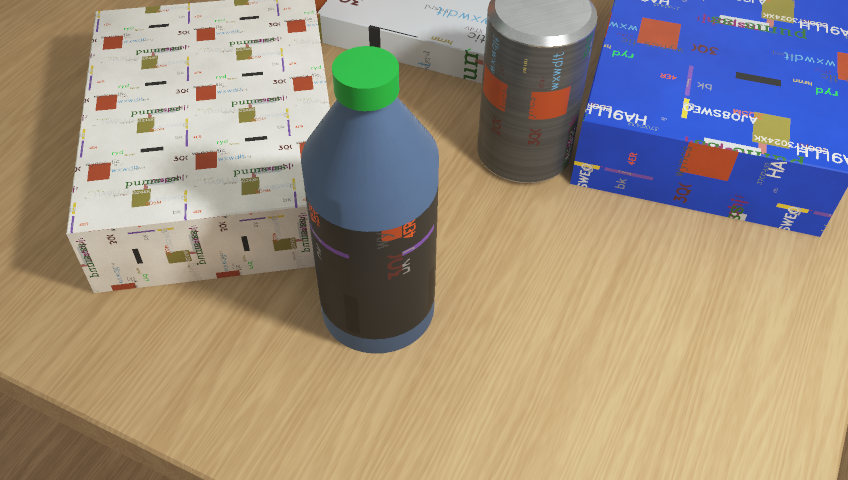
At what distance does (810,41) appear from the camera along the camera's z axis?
60.6 cm

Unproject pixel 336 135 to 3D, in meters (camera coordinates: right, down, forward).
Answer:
(-0.041, -0.049, 0.405)

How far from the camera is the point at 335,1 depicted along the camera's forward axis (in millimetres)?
685

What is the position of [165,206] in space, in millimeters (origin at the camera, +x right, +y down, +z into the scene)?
(-149, -19, 504)

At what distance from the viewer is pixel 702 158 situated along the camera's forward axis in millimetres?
548

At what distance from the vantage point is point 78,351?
1.665 feet

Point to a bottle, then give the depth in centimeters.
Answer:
[372, 207], 41.2 centimeters

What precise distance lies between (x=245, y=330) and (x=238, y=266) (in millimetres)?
43

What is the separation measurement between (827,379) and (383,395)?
254 mm

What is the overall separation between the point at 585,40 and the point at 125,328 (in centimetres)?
32.1

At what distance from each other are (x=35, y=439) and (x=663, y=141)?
1261 mm

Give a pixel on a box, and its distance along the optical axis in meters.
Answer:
(196, 142), 0.538 meters

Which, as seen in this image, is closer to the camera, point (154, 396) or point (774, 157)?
point (154, 396)

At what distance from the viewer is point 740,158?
0.539 metres

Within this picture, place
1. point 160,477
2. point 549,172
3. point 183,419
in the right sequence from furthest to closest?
point 160,477 → point 549,172 → point 183,419

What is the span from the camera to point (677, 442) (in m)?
0.473

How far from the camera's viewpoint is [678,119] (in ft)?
1.815

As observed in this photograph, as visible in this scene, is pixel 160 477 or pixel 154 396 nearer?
pixel 154 396

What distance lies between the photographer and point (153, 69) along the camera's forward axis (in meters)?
0.583
